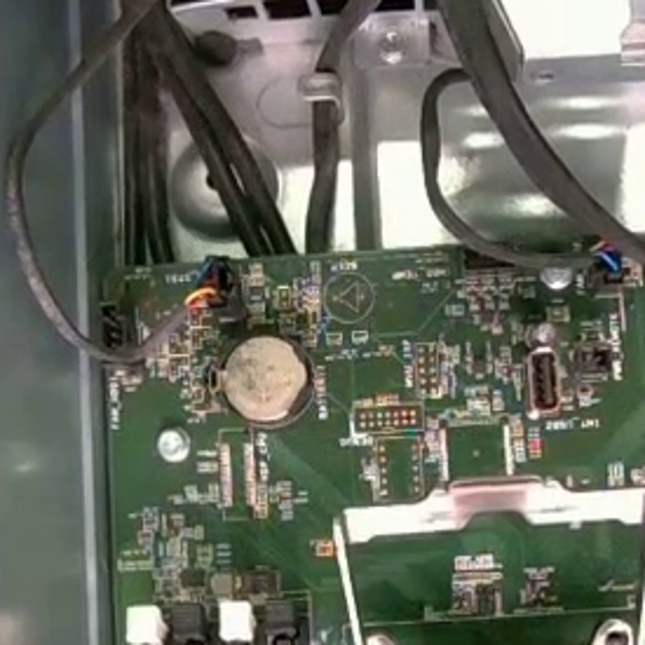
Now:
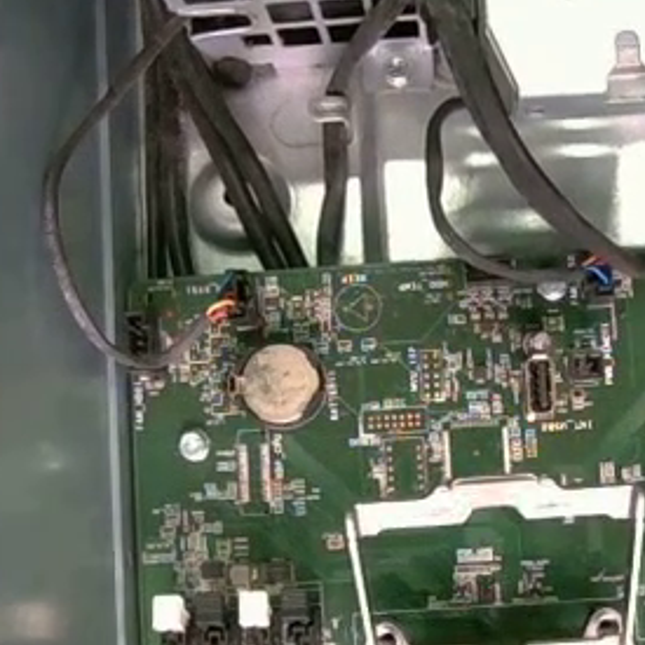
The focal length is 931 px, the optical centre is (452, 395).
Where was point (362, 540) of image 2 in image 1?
[352, 547]
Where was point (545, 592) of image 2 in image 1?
[549, 602]
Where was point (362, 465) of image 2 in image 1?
[353, 466]
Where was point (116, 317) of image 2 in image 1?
[89, 308]
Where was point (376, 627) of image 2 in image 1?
[367, 640]
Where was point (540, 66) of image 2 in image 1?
[547, 26]
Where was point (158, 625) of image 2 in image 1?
[133, 637]
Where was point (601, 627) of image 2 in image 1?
[609, 639]
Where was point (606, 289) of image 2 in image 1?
[615, 277]
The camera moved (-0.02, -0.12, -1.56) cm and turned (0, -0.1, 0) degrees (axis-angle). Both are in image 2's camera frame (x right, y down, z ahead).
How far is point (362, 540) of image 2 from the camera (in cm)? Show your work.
In image 1: (352, 547)
Lens distortion: small
Without the rotation = (352, 547) rotated by (0, 0.1, 0) degrees = (354, 547)
Shift in x = 354 - 362 = -8 px, too small to triangulate
Depth by eye ~ 23.5 cm
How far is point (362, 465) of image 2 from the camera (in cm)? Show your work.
In image 1: (353, 466)
Lens distortion: small
Without the rotation = (353, 466) rotated by (0, 0.1, 0) degrees = (355, 466)
Shift in x = 355 - 362 = -7 px, too small to triangulate
Depth by eye ~ 23.7 cm
